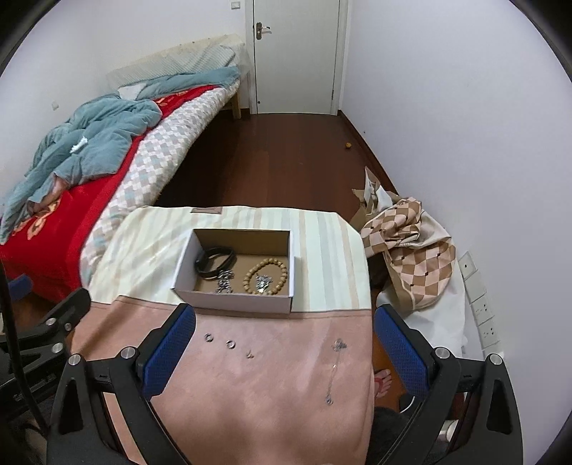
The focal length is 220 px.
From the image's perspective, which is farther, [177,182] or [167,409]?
[177,182]

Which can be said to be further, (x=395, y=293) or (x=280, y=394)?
(x=395, y=293)

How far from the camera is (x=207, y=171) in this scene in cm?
135.5

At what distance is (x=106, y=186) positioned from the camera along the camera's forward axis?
0.492 metres

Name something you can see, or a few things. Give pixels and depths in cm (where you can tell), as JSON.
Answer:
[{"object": "thin silver chain", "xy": [336, 365]}, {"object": "wooden bead bracelet", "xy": [266, 277]}, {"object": "striped cloth", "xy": [322, 250], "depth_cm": 42.2}, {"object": "small cardboard box", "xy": [232, 304], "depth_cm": 32.0}, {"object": "white door", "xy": [297, 54], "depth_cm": 151.5}, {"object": "pink cloth", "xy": [268, 393], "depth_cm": 26.6}]

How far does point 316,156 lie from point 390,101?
2.180 ft

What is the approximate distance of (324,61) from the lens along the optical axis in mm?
1572

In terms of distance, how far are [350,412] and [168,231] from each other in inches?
19.43

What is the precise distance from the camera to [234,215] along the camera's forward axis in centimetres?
46.9

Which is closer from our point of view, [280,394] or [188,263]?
[280,394]

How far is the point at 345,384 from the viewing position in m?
0.273

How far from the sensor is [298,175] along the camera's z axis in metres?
1.327

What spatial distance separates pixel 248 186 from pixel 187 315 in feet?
4.006

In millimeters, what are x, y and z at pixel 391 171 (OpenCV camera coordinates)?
(653, -434, 1186)

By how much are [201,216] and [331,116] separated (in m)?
2.143

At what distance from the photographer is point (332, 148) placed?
5.167 feet

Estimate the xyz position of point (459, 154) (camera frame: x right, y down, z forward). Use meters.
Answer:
(0.661, -0.333, 0.582)

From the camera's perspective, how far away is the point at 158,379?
0.063 metres
